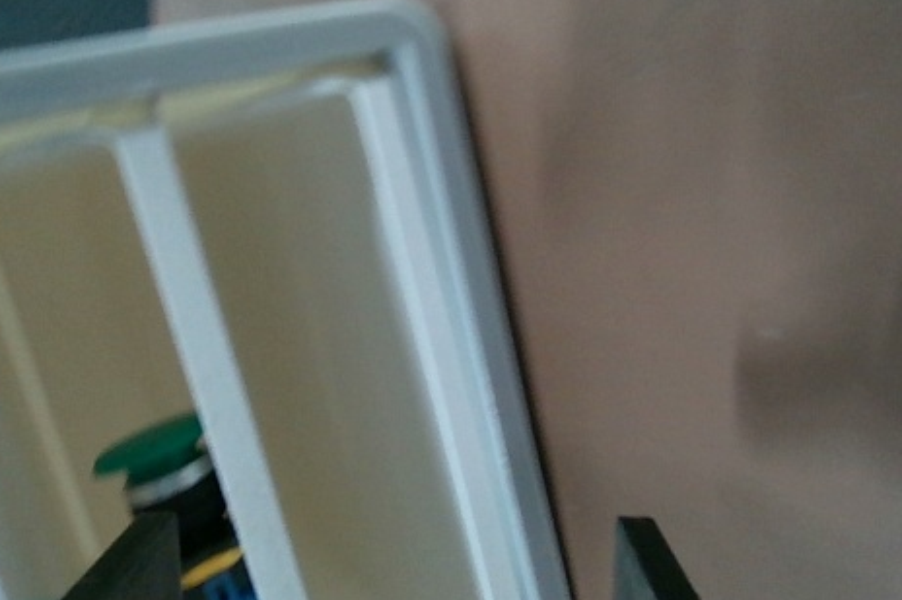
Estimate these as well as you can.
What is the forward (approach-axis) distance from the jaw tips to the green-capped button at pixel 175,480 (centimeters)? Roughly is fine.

approximately 6cm

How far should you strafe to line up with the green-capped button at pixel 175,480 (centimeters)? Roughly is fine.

left 7cm

